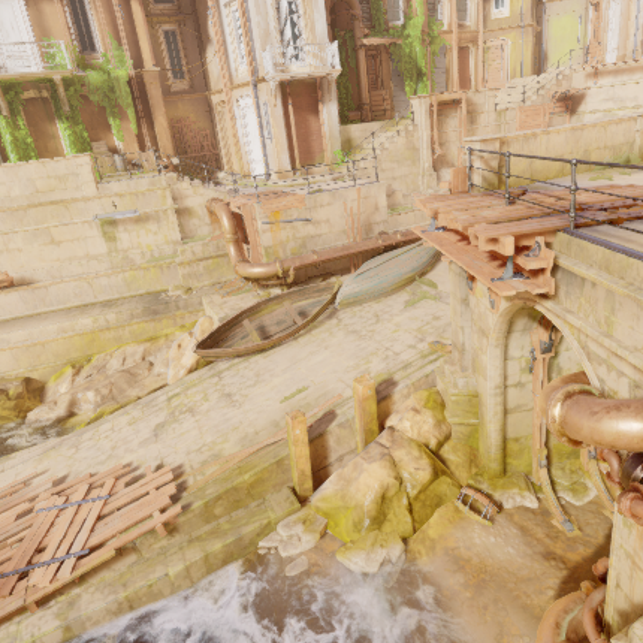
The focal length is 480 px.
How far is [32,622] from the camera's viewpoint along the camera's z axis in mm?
9617

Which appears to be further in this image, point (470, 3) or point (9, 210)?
point (470, 3)

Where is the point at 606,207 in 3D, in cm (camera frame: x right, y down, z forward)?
(445, -180, 722)

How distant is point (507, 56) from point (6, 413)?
3214 cm

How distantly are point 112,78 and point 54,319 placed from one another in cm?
1156

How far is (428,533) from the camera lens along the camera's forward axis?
1033cm

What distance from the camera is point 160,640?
9995 mm

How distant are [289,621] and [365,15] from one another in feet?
88.9

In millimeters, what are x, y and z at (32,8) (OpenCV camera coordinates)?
(-12430, -13553, 20140)

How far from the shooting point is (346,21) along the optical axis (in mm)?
23760

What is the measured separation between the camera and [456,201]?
922 centimetres

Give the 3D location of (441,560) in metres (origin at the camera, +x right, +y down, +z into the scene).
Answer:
(2.41, 4.69, 9.76)

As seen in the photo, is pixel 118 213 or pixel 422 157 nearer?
pixel 118 213

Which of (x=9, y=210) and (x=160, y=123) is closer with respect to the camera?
(x=9, y=210)

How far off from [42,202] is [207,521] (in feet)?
45.4

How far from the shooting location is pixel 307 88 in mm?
22047

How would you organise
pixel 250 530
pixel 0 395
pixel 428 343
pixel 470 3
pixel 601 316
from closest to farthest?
1. pixel 601 316
2. pixel 250 530
3. pixel 428 343
4. pixel 0 395
5. pixel 470 3

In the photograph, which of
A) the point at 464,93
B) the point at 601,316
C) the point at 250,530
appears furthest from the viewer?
the point at 464,93

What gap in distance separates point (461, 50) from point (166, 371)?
2596 centimetres

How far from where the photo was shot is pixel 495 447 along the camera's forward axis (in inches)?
419

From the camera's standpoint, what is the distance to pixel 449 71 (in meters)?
28.1

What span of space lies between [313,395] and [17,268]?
1330 cm

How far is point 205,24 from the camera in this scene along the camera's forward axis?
2352 centimetres
